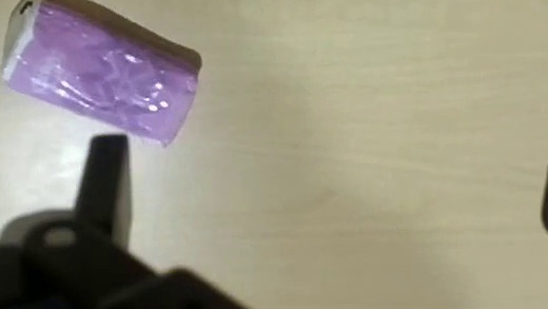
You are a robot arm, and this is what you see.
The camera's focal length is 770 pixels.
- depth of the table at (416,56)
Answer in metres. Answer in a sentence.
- Relative to the camera, the table at (416,56) sits at a depth of 0.510 m.
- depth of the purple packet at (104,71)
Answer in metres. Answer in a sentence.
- Relative to the camera, the purple packet at (104,71) sits at a depth of 0.461 m.
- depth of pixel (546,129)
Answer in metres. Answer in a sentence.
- Relative to the camera, pixel (546,129) sits at a depth of 0.548 m.
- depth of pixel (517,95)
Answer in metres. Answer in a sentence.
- Relative to the camera, pixel (517,95) sits at a depth of 0.533 m.
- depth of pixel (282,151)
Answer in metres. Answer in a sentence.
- Relative to the camera, pixel (282,151) sits at a depth of 0.526 m.
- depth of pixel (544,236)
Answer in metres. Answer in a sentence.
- Relative to the camera, pixel (544,236) sits at a depth of 0.588 m.
